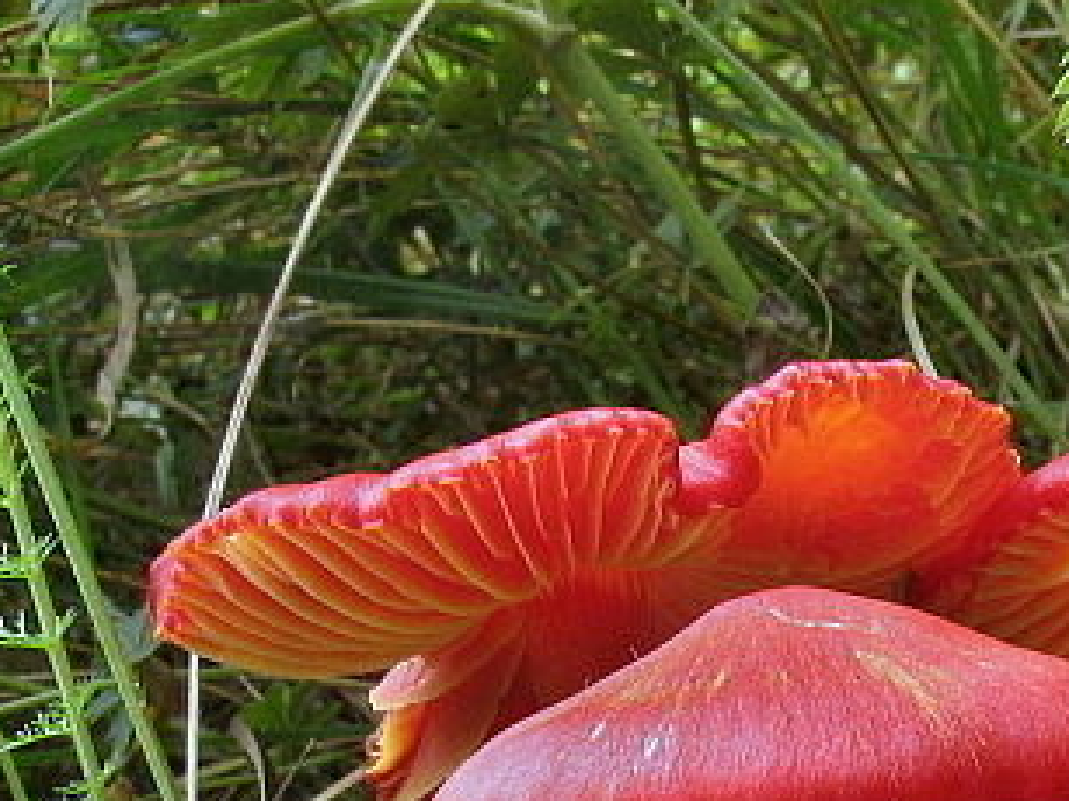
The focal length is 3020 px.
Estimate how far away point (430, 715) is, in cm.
30.9
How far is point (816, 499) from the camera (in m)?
0.289
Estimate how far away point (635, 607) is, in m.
0.296
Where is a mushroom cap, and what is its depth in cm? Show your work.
Pixel: (576, 545)
Opposite edges: (172, 642), (1008, 433)
Size in pixels = sqrt((1008 - 172)^2 + (642 - 433)^2) = 862 px
True size ≈ 8.0 cm
Depth = focal length * true size / size in pixels = 3020 * 8.0 / 862 = 28.0 cm
